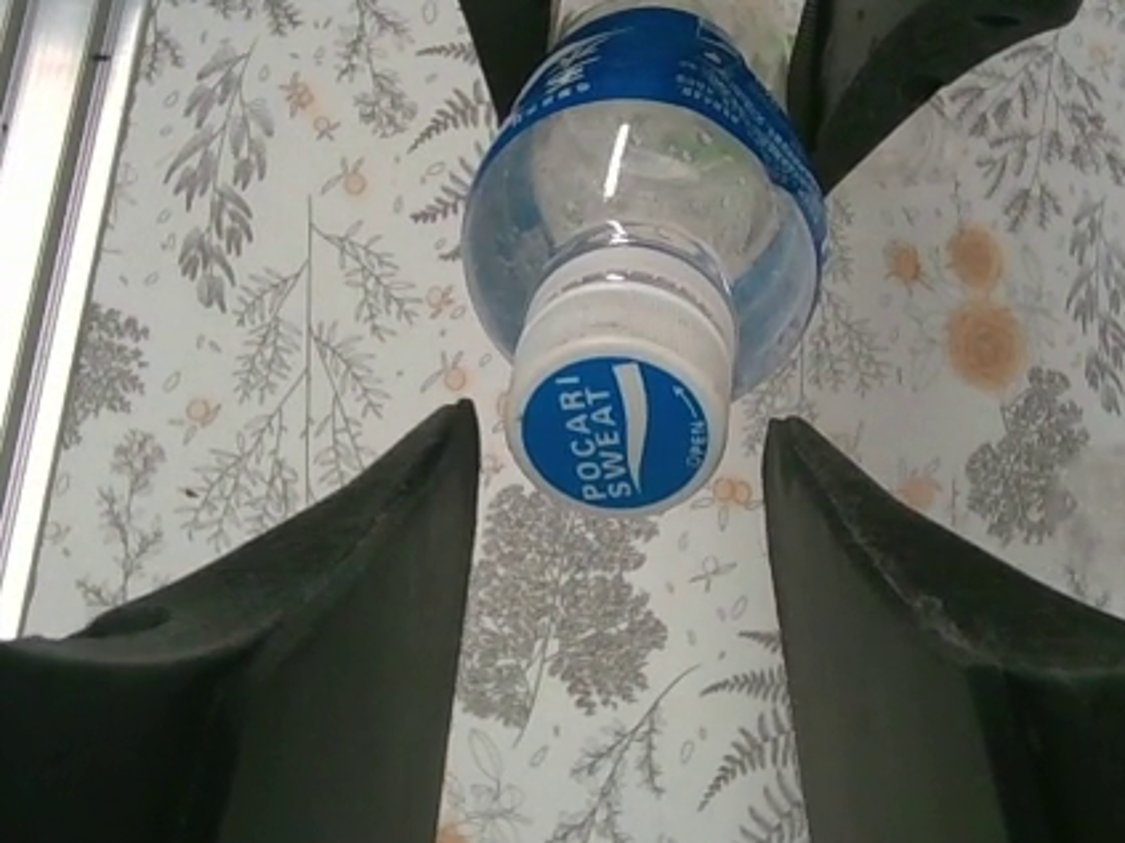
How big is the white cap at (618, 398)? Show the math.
Physical size: about 3.7 cm
Edges: (606, 515), (636, 245)
Apparent size = sqrt((636 - 606)^2 + (515 - 245)^2) = 272 px
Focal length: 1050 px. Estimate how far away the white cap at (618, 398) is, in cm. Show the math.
Distance from the camera = focal length * physical size / apparent size = 1050 * 3.7 / 272 = 14.3 cm
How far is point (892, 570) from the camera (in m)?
0.089
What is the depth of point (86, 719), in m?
0.047
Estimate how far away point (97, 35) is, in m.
0.410
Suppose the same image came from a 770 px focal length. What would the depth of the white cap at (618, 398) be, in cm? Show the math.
Distance from the camera = focal length * physical size / apparent size = 770 * 3.7 / 272 = 10.5 cm
